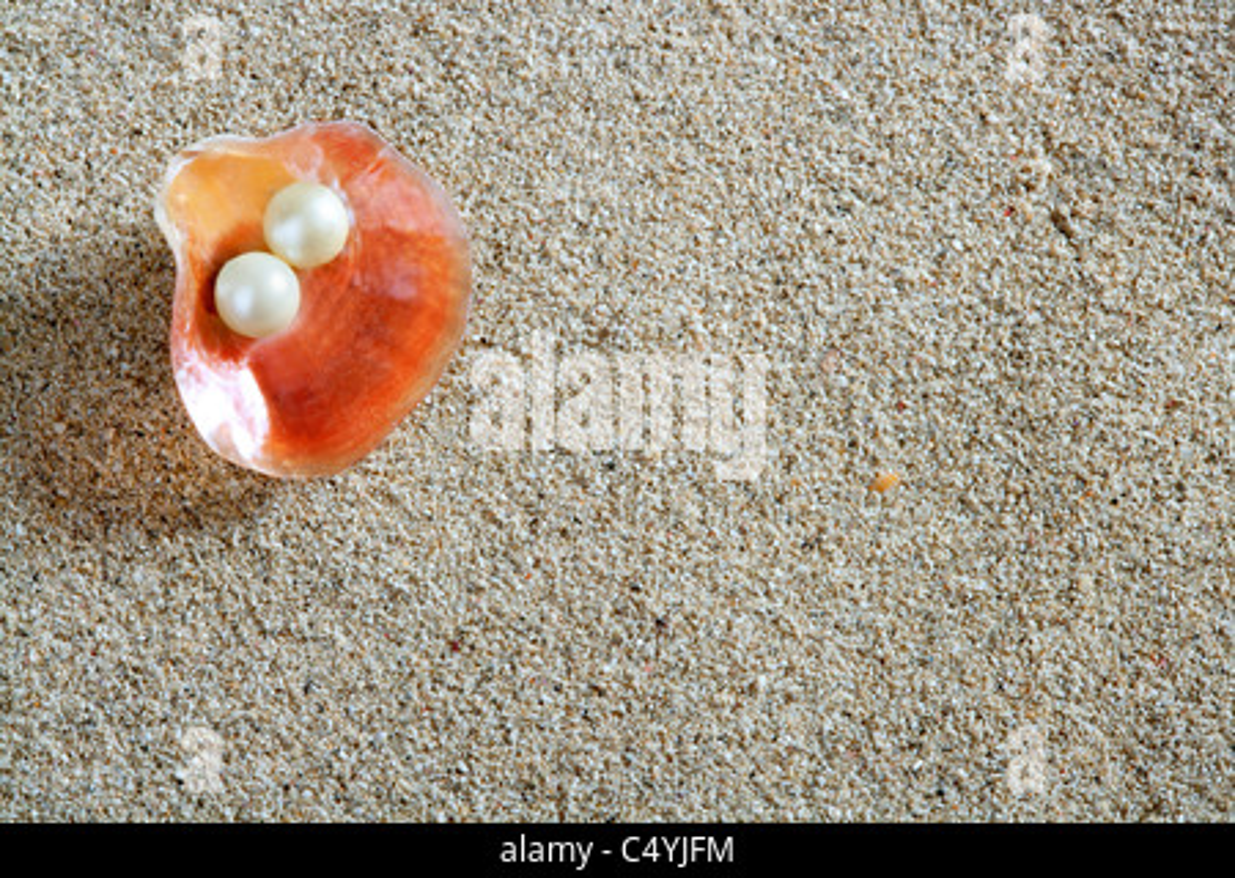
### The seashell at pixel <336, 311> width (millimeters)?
29 mm

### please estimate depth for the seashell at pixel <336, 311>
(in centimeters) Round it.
18 cm

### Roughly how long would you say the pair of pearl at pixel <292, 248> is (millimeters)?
16 mm

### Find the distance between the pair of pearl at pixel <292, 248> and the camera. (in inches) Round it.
7 in

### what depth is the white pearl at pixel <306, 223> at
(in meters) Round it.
0.17 m

